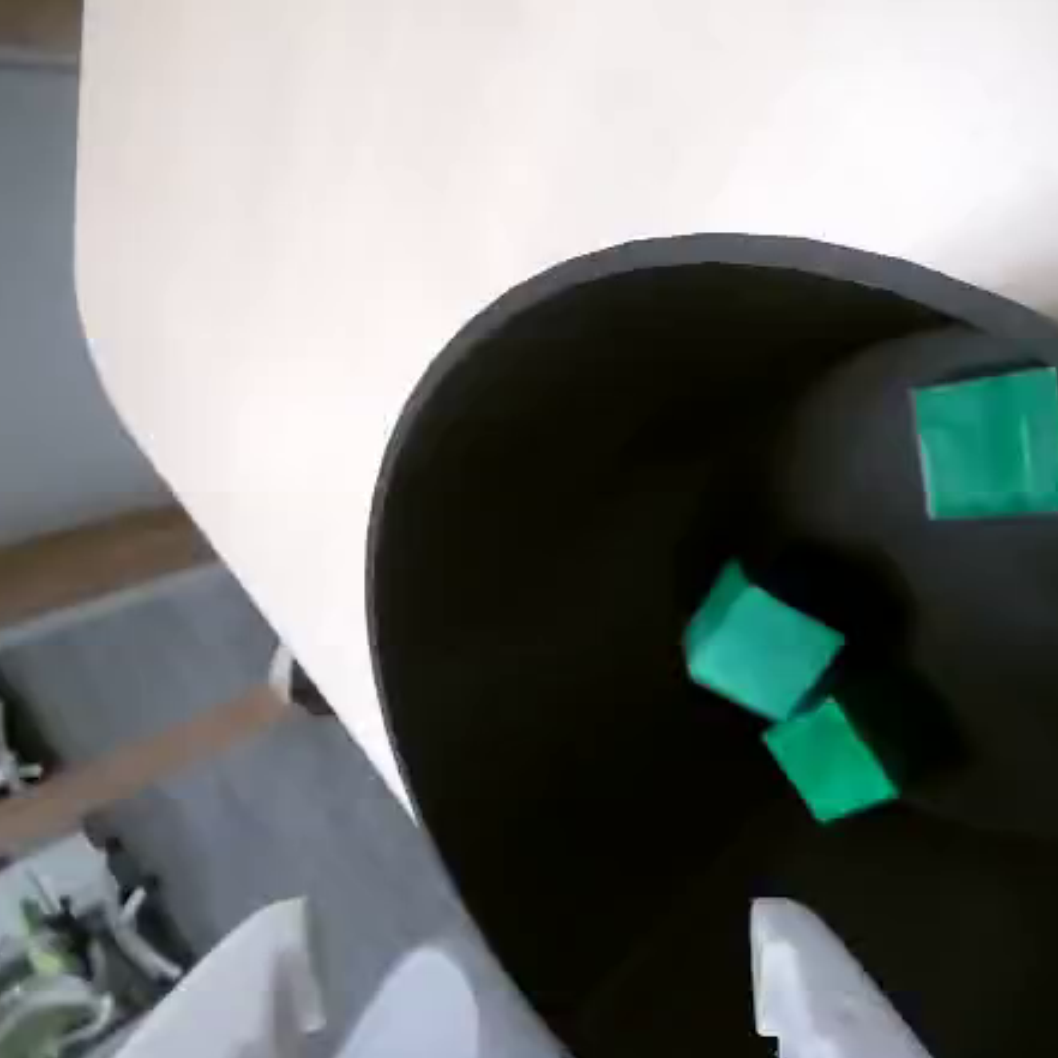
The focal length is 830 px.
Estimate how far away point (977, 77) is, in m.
0.150
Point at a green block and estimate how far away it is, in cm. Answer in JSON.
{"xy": [989, 435], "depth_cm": 15.5}
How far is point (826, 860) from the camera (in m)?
0.208
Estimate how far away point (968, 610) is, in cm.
18.6
